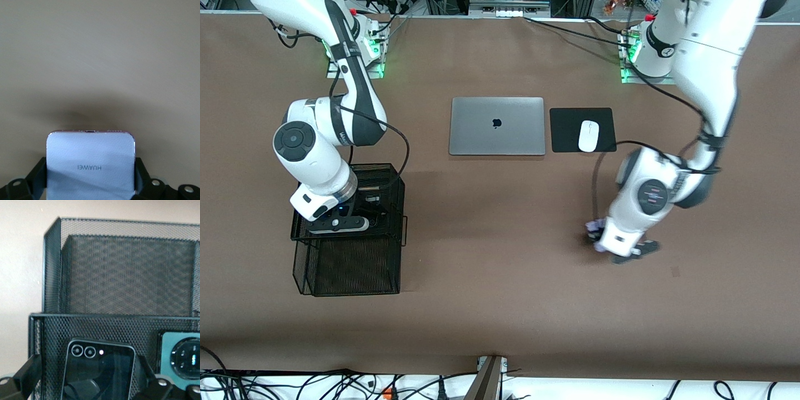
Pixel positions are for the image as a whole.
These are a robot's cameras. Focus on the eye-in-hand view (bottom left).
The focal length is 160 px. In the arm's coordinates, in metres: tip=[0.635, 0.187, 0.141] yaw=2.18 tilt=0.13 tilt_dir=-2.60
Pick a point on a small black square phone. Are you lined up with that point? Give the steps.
Small black square phone: at (97, 372)
Where the gripper would land: (90, 357)
Offset right in the picture ≈ 0.007 m
Offset up in the picture ≈ -0.016 m
Picture right, in the arm's axes = (cos(yaw), sin(yaw)) = (cos(2.18), sin(2.18)) = (-0.572, 0.820)
Picture up, in the arm's axes = (-sin(yaw), cos(yaw)) = (-0.820, -0.572)
Move = offset right × picture right + offset up × picture up = 0.007 × (-0.572, 0.820) + (-0.016) × (-0.820, -0.572) = (0.009, 0.015) m
Goal = tip + move = (0.635, 0.187) + (0.009, 0.015) = (0.644, 0.202) m
Length of the move = √(0.009² + 0.015²) = 0.017 m
Lined up (within 0.02 m)? 0.017 < 0.02, so yes
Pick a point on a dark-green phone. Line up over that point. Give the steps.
Dark-green phone: at (191, 364)
Where the gripper would land: (90, 357)
Offset right in the picture ≈ 0.108 m
Offset up in the picture ≈ -0.011 m
Picture right, in the arm's axes = (cos(yaw), sin(yaw)) = (cos(2.18), sin(2.18)) = (-0.572, 0.820)
Picture up, in the arm's axes = (-sin(yaw), cos(yaw)) = (-0.820, -0.572)
Move = offset right × picture right + offset up × picture up = 0.108 × (-0.572, 0.820) + (-0.011) × (-0.820, -0.572) = (-0.053, 0.095) m
Goal = tip + move = (0.635, 0.187) + (-0.053, 0.095) = (0.582, 0.282) m
Length of the move = √((-0.053)² + 0.095²) = 0.109 m
Lined up before the move (within 0.02 m)? 0.109 ≥ 0.02, so no
